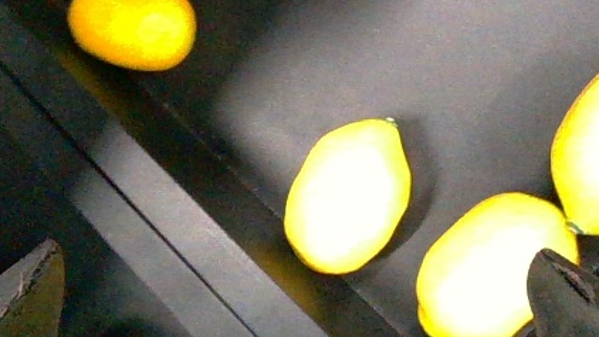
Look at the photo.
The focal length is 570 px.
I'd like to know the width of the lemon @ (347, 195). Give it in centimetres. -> approximately 5.3 cm
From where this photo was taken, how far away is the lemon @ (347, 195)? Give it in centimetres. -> approximately 26.6 cm
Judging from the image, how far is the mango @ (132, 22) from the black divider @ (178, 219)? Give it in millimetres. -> approximately 119 mm
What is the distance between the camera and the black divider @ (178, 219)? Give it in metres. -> approximately 0.281 m
